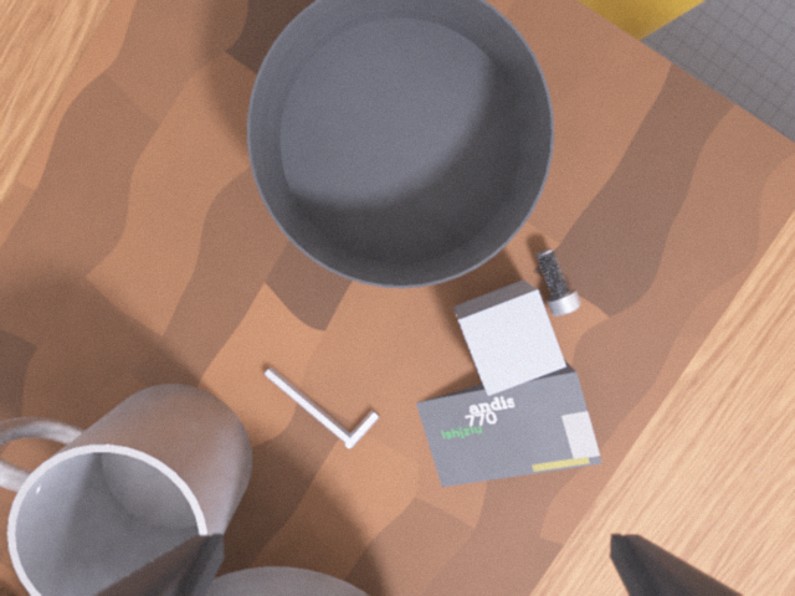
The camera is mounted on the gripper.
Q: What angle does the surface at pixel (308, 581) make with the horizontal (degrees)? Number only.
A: 77
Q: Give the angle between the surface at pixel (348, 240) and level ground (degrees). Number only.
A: 0
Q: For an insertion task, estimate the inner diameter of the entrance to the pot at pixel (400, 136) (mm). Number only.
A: 127
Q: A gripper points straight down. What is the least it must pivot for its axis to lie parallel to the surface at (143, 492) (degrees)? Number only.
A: 90
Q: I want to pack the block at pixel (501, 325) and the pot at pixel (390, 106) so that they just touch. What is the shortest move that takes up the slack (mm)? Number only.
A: 24
